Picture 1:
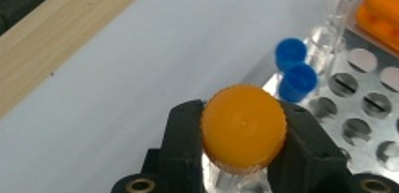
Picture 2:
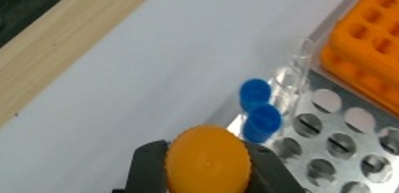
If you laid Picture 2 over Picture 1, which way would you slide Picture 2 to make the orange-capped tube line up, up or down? up
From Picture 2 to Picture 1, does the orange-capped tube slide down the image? no
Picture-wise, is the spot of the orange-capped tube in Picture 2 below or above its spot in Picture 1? below
